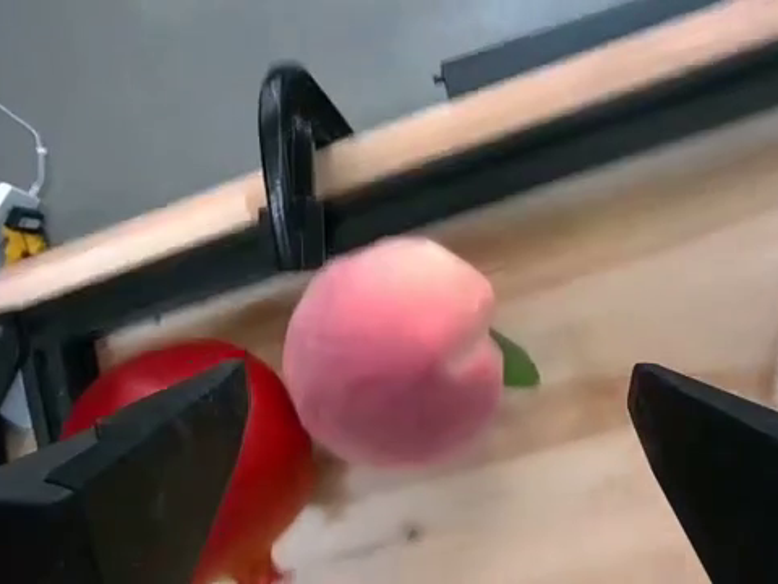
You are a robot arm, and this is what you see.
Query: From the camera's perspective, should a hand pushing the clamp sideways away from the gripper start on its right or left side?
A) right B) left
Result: A)
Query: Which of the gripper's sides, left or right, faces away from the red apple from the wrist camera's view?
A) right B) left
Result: A)
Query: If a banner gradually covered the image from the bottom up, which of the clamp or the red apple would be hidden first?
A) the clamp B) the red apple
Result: B)
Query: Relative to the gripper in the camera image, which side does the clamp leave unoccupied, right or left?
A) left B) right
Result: B)
